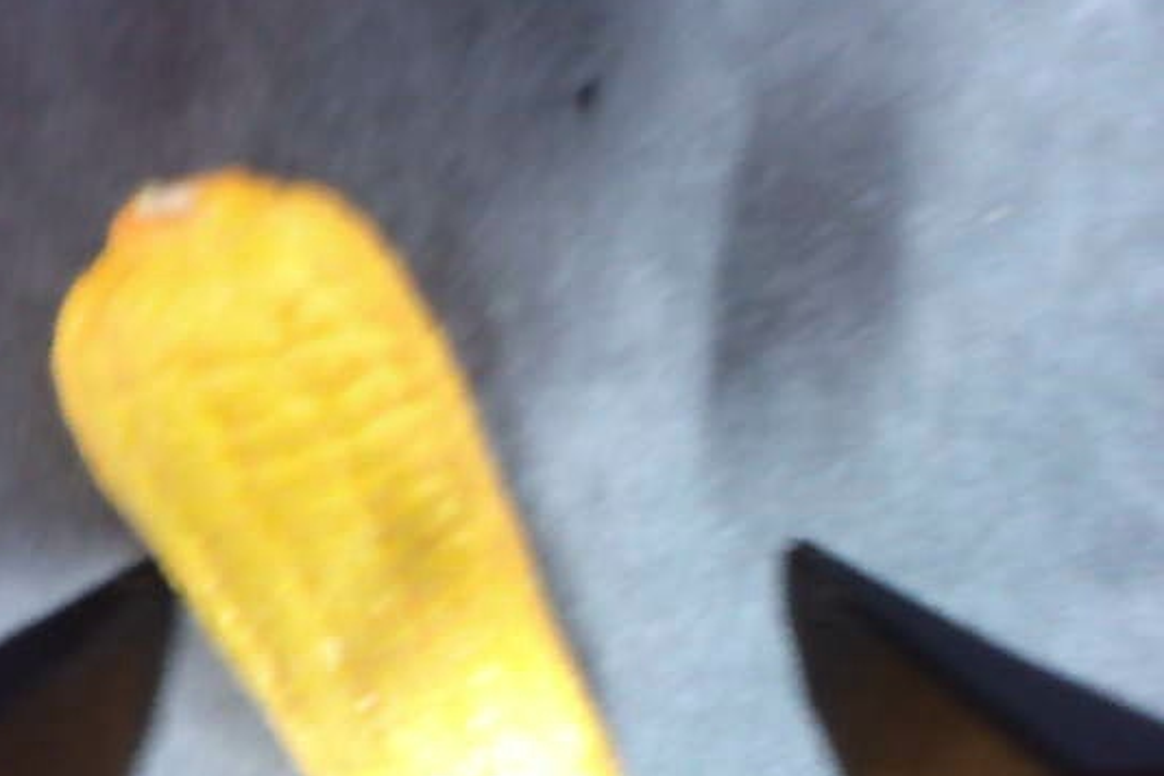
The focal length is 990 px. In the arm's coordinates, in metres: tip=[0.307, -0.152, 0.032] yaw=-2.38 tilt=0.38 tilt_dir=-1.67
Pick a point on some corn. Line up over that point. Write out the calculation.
Corn: at (334, 552)
Going straight down, the gripper lands at: (437, 529)
Gap right in the image ≈ -0.022 m
Gap up in the image ≈ 0.010 m (measured parallel to the ground, though from here the point appears below the landing spot)
Image right, in the arm's axes = (cos(yaw), sin(yaw)) = (cos(-2.38), sin(-2.38)) = (-0.724, -0.690)
Image up, in the arm's axes = (-sin(yaw), cos(yaw)) = (0.690, -0.724)
Move = gap right × image right + gap up × image up = -0.022 × (-0.724, -0.690) + 0.010 × (0.690, -0.724) = (0.023, 0.008) m
Target = tip + move = (0.307, -0.152) + (0.023, 0.008) = (0.330, -0.144) m
Length of the move = √(0.023² + 0.008²) = 0.024 m
Lined up before the move (within 0.02 m)? 0.024 ≥ 0.02, so no
